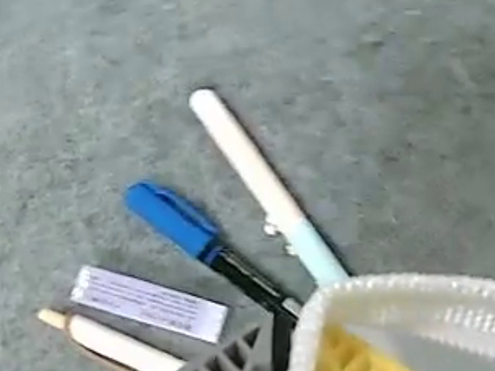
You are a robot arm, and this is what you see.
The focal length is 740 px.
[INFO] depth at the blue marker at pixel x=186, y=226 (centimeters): 28.3
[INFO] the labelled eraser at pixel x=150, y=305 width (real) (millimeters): 15
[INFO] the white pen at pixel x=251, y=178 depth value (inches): 11.5
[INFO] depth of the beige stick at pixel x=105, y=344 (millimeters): 279
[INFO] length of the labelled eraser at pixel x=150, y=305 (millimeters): 58
